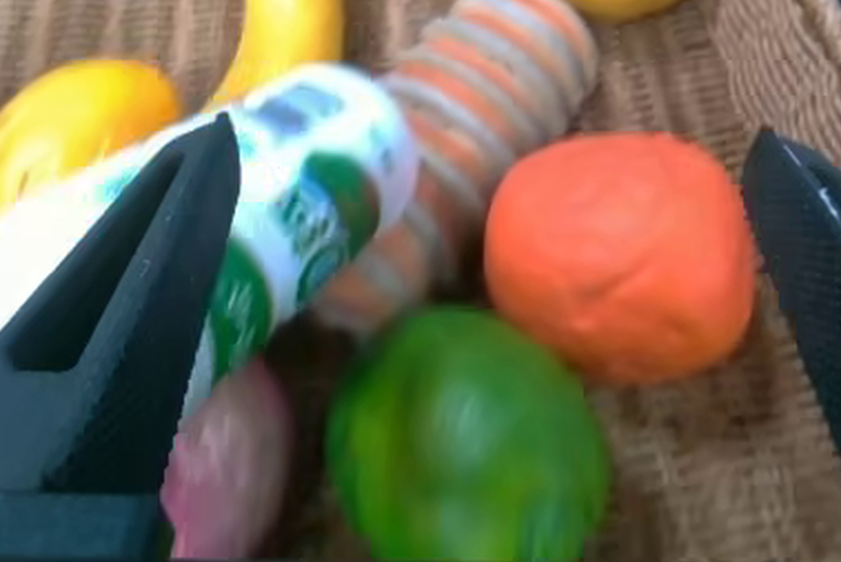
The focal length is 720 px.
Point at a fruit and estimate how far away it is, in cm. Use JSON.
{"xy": [622, 254], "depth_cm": 18.4}
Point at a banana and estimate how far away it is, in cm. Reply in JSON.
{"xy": [291, 34], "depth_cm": 25.6}
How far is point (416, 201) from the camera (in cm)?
22.0
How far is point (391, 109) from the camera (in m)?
0.186
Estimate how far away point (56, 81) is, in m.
0.228
